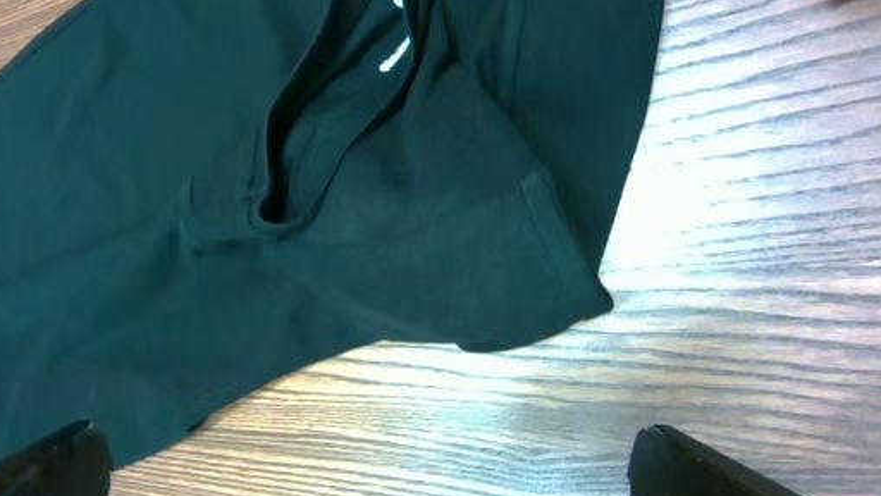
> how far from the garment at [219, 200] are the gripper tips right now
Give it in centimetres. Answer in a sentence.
I'd put it at 19.3 centimetres.
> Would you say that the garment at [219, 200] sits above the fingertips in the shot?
Yes.
